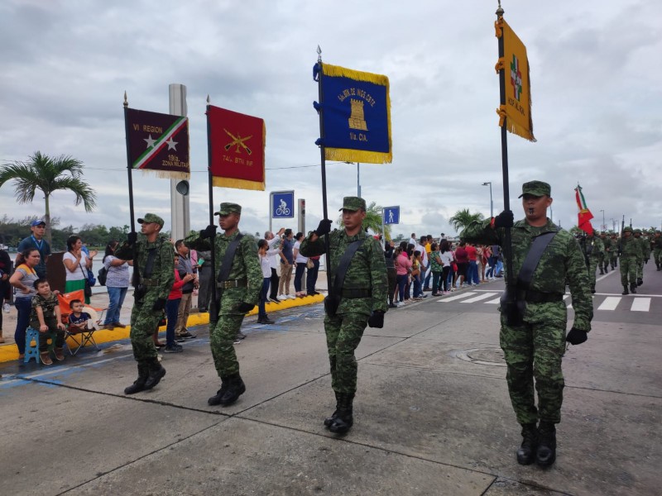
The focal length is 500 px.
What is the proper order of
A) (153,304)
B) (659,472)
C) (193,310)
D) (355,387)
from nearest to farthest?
(659,472) < (355,387) < (153,304) < (193,310)

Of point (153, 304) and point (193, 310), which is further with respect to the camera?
point (193, 310)

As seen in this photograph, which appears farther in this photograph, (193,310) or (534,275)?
(193,310)

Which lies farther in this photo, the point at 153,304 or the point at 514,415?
the point at 153,304

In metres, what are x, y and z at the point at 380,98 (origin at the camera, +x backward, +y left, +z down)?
(-6.21, -0.61, -1.85)

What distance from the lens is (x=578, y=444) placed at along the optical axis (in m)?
3.83

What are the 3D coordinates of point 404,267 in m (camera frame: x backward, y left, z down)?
(-13.29, -1.94, 0.52)

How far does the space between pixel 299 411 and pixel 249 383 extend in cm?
120

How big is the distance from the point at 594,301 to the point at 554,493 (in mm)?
11116

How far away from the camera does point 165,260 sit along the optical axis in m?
5.77

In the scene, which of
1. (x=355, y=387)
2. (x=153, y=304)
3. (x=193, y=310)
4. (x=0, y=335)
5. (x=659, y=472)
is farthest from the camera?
(x=193, y=310)

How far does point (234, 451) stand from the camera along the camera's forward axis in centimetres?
372

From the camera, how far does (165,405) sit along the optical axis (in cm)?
488

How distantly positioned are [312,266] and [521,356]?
1065cm

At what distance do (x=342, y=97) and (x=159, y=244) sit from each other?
2.71 meters

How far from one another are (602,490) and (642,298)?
41.3ft

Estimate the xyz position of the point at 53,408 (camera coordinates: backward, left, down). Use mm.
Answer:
(-4883, 2708, 1570)

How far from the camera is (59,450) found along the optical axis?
3.87 metres

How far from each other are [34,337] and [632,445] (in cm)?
704

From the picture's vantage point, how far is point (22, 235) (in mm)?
8617

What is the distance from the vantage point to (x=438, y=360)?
21.6 ft

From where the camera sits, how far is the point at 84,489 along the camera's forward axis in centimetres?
319

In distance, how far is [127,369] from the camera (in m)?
6.43
